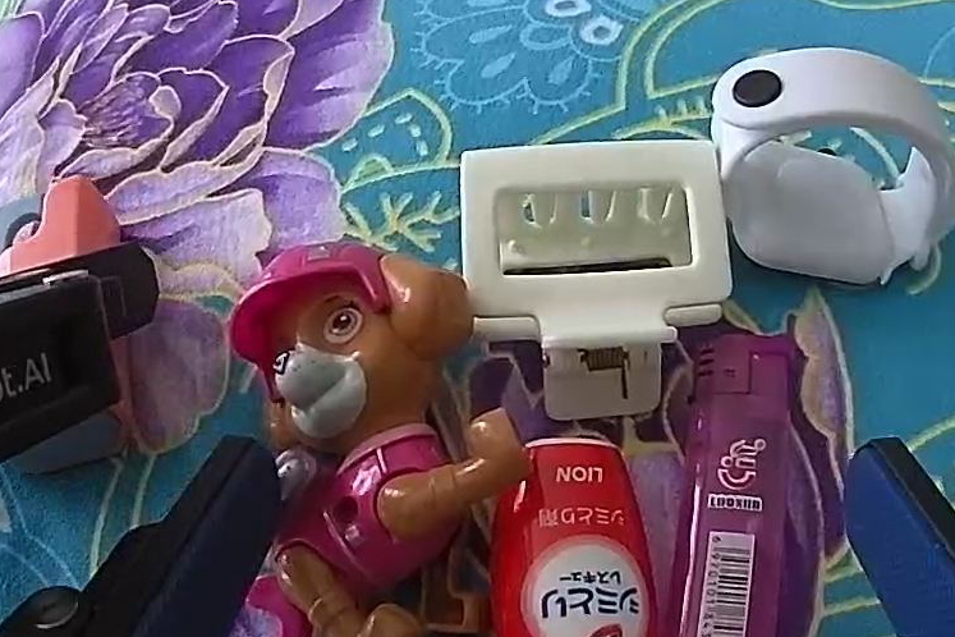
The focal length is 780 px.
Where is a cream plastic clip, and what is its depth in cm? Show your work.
Position in the image: (592, 238)
Edges: (589, 142), (605, 417)
Size in pixels = √((605 − 589)² + (417 − 142)²) = 275 px
Actual size ≈ 5.4 cm
Depth = focal length × actual size ÷ size in pixels = 780 × 5.4 ÷ 275 = 15.3 cm
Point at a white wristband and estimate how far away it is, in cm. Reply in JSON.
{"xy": [829, 174], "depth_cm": 16.8}
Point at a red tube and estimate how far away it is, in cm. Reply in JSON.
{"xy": [579, 622], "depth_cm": 11.3}
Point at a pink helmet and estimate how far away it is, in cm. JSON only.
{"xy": [368, 417], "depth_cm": 12.6}
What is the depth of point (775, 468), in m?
0.136
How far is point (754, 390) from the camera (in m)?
0.145
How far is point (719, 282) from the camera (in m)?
0.145
